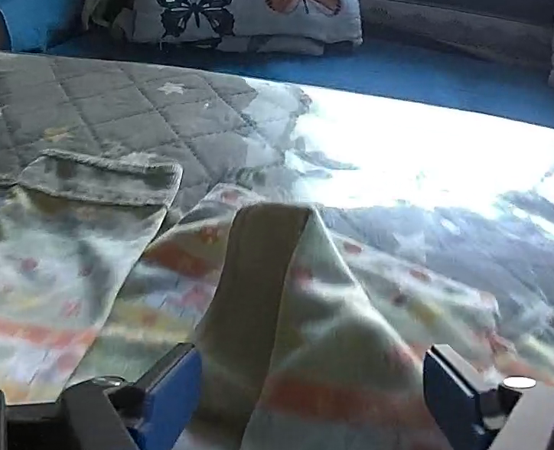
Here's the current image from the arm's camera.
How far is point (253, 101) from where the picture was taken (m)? ~0.459 metres
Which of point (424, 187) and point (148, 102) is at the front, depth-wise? point (424, 187)
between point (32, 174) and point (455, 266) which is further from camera point (32, 174)
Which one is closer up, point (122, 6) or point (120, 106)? point (120, 106)
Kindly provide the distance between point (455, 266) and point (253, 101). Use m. ~0.232 metres
